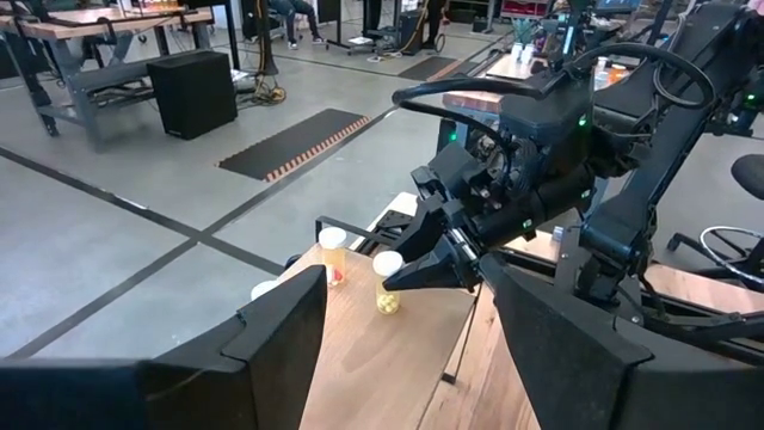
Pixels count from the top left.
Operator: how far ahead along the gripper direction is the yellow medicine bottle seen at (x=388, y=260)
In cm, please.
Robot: 23 cm
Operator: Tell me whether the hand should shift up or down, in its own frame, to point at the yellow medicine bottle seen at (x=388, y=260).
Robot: down
